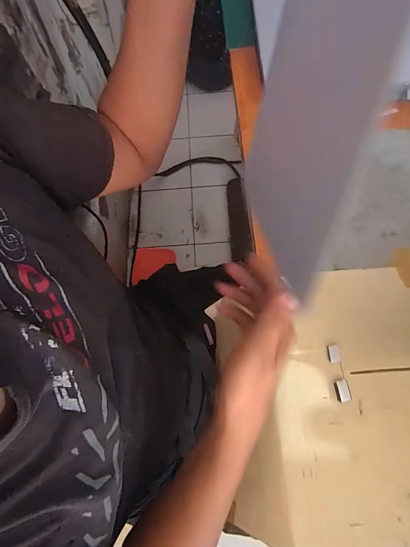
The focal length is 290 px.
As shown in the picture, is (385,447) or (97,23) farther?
(97,23)

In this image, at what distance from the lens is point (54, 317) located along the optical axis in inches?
10.02

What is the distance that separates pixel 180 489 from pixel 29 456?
155mm

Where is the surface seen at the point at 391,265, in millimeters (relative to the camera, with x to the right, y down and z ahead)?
(256, -11, 404)

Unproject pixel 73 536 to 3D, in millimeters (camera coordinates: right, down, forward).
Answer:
(-104, 209, 233)

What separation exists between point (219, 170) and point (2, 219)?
134.7 centimetres

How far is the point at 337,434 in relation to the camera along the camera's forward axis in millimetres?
333

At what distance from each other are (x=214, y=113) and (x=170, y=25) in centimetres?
142.1

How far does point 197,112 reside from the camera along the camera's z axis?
5.229 ft

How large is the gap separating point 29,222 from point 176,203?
3.947ft

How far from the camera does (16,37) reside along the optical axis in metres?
0.597

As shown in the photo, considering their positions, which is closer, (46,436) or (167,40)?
(46,436)

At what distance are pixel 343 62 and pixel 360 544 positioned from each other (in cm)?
67.6

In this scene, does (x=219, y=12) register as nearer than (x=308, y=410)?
No

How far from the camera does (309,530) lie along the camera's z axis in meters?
0.305

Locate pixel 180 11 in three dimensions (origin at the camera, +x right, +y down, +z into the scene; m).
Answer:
(-0.025, -0.258, 0.290)

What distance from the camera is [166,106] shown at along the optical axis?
0.354 metres

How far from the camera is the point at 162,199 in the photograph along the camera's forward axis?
56.22 inches

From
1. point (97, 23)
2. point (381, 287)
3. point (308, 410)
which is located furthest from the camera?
point (97, 23)

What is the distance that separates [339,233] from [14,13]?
760mm

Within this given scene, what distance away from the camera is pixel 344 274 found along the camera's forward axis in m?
0.399

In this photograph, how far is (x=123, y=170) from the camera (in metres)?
0.395

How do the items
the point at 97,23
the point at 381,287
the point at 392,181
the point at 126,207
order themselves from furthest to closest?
the point at 126,207 > the point at 97,23 > the point at 392,181 > the point at 381,287
